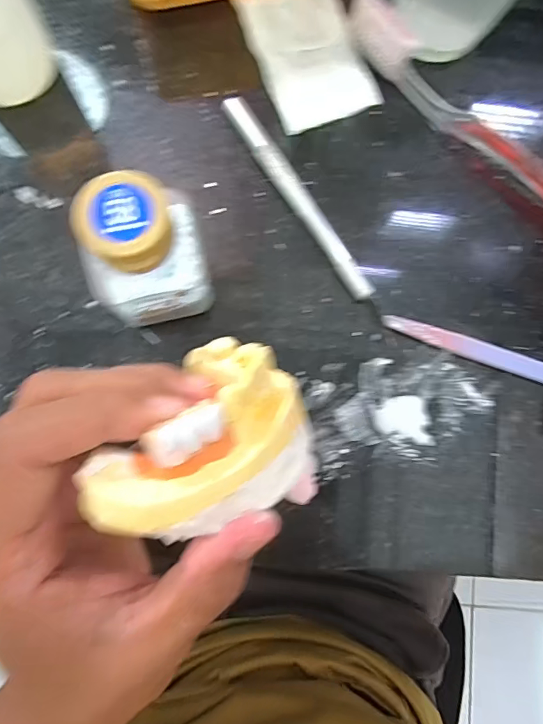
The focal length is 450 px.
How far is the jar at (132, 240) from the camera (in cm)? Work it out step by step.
Edge pixels: (119, 170), (160, 323)
True size across the line of sight ≈ 6.2 cm
Apparent size = sqrt((160 - 119)^2 + (323 - 170)^2) = 158 px
Depth = focal length * true size / apparent size = 450 * 6.2 / 158 = 17.7 cm
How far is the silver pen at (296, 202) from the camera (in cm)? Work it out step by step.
Edge pixels: (227, 98), (370, 298)
True size across the line of sight ≈ 11.8 cm
Apparent size = sqrt((370 - 227)^2 + (298 - 98)^2) = 246 px
Depth = focal length * true size / apparent size = 450 * 11.8 / 246 = 21.6 cm
